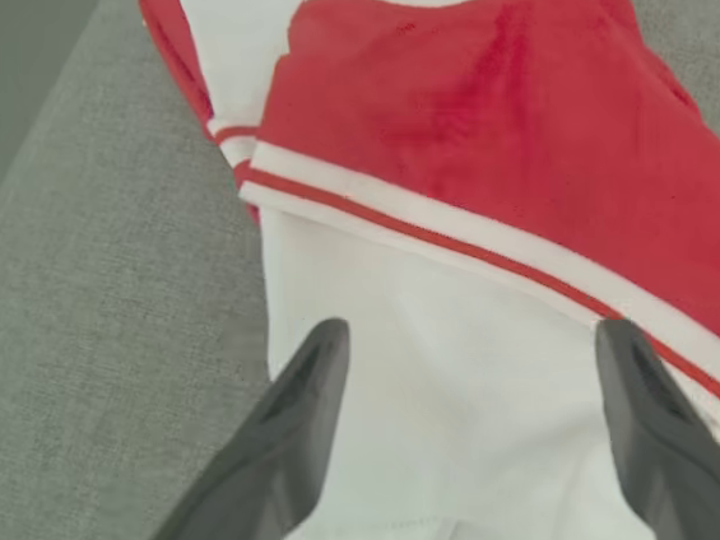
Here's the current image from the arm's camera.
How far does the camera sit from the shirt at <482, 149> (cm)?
17.2 centimeters
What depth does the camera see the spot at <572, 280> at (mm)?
157 millimeters
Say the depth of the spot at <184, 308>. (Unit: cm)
21.4 centimeters
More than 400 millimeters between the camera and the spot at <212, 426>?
no
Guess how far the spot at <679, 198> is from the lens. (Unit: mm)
154 millimeters
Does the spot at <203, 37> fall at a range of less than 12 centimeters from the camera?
no
